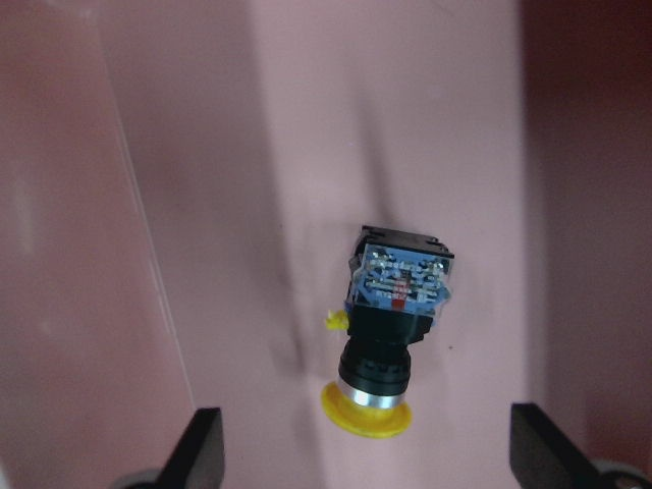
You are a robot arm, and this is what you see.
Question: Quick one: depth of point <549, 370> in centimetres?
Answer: The depth at point <549, 370> is 20.9 cm.

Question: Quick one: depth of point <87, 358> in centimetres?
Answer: The depth at point <87, 358> is 15.1 cm.

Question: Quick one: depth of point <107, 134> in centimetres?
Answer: The depth at point <107, 134> is 17.6 cm.

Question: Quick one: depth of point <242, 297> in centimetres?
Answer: The depth at point <242, 297> is 20.1 cm.

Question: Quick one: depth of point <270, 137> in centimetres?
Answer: The depth at point <270, 137> is 18.0 cm.

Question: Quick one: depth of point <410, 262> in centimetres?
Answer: The depth at point <410, 262> is 16.7 cm.

